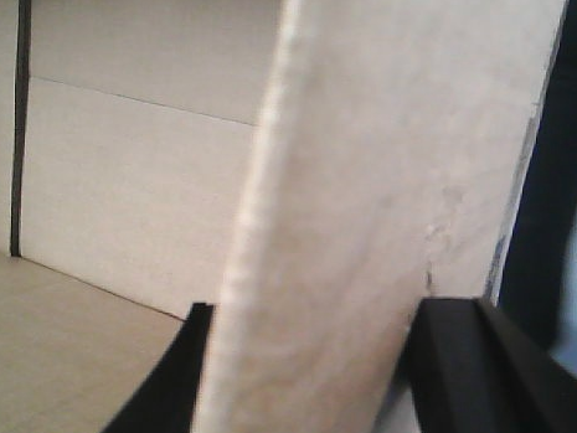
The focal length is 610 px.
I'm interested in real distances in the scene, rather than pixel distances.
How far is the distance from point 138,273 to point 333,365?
31.6cm

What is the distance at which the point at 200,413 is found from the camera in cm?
6.9

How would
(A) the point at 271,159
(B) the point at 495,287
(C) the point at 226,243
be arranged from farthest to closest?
(C) the point at 226,243
(B) the point at 495,287
(A) the point at 271,159

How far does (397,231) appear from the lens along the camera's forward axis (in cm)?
9.7

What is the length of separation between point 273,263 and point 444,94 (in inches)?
2.17

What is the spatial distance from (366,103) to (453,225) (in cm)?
6.7

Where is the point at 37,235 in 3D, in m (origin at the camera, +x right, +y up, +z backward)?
(-0.167, -0.012, -0.425)

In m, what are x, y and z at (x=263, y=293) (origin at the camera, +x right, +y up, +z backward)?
(-0.003, -0.008, -0.066)

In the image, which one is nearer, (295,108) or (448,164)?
(295,108)

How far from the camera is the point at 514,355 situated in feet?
0.29

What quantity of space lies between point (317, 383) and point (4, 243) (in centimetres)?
41.7

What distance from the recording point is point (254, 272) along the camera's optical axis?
0.07 metres

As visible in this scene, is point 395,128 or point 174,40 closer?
point 395,128

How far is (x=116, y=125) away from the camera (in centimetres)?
39.3

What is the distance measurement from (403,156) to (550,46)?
14.0 cm

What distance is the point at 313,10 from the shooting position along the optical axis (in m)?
0.06

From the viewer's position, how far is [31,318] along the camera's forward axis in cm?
37.0

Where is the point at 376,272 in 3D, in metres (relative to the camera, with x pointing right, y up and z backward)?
(0.013, -0.008, -0.089)

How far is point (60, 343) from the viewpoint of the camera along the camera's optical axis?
34.9cm

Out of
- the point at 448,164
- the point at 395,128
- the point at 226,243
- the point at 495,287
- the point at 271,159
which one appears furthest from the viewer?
the point at 226,243

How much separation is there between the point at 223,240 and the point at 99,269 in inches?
4.00

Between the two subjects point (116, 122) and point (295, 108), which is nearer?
point (295, 108)

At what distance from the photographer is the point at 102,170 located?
40.2 cm
